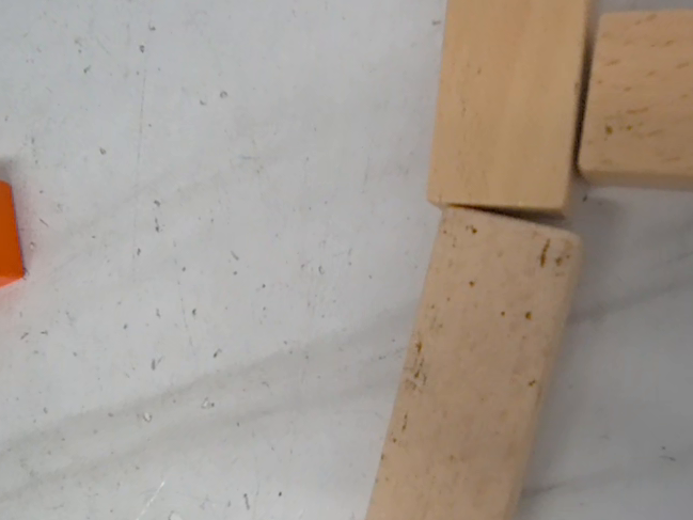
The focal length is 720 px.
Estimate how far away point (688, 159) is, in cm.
13.5
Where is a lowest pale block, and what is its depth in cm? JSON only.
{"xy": [458, 436], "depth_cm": 15.0}
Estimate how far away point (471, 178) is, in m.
0.151
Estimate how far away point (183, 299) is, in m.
0.196
